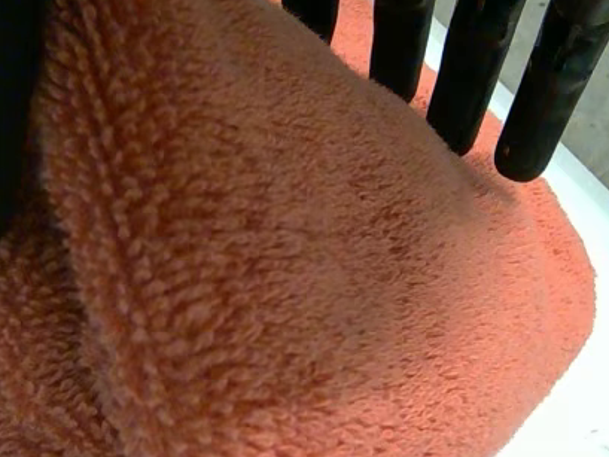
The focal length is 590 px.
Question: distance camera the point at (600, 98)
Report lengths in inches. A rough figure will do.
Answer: That's 28 in.

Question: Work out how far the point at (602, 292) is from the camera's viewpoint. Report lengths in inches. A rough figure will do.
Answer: Maybe 14 in.

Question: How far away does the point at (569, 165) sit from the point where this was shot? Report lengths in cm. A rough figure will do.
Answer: Looks like 63 cm.

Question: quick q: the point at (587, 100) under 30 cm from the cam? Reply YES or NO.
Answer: NO

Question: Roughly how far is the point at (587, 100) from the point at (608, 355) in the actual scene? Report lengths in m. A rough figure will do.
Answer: Straight line: 0.52 m.

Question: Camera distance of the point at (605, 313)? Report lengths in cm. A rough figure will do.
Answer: The point at (605, 313) sits about 32 cm away.

